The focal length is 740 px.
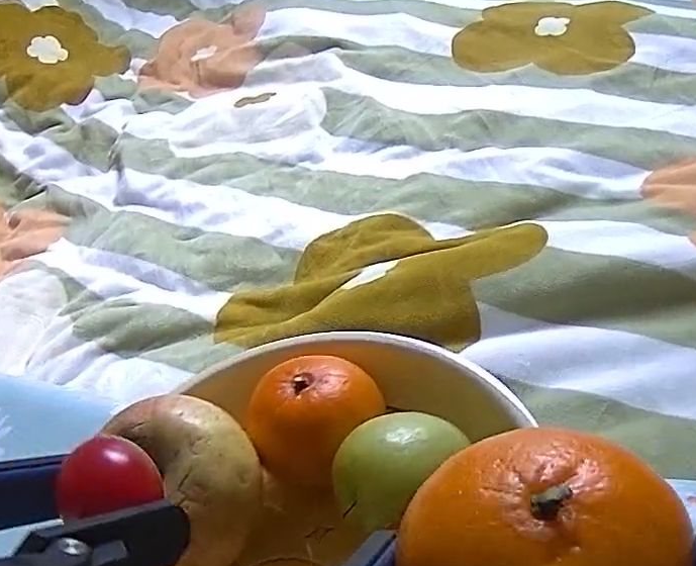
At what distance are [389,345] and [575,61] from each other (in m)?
0.74

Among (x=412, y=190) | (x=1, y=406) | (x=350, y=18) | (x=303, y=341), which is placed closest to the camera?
(x=303, y=341)

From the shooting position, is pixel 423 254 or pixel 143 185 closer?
pixel 423 254

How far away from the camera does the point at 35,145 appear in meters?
1.12

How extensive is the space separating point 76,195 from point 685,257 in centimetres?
80.5

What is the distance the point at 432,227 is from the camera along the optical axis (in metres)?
0.75

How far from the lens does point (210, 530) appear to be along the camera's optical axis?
25.7 centimetres

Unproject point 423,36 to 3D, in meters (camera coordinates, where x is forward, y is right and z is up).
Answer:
(1.068, 0.098, 0.362)

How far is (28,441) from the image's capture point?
0.39 metres

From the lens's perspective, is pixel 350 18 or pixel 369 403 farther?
pixel 350 18

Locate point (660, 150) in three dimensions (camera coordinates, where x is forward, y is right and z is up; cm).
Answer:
(76.3, 33.2, 15.1)

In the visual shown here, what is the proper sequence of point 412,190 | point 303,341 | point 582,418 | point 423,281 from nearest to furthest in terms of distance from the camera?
point 303,341 < point 582,418 < point 423,281 < point 412,190

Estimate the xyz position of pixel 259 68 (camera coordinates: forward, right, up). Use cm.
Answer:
(114.3, -14.9, 33.2)

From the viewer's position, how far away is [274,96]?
41.30 inches

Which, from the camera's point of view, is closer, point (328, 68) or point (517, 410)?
point (517, 410)

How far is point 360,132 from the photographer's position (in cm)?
93.1

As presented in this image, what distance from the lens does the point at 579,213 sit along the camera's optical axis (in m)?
0.70

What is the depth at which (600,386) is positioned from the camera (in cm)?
54.2

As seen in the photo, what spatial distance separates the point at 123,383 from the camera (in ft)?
2.23

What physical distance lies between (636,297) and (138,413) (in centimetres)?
44.8

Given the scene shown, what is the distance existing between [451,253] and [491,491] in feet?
1.86

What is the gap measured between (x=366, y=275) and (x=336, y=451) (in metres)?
0.43

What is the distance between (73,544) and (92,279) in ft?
2.43
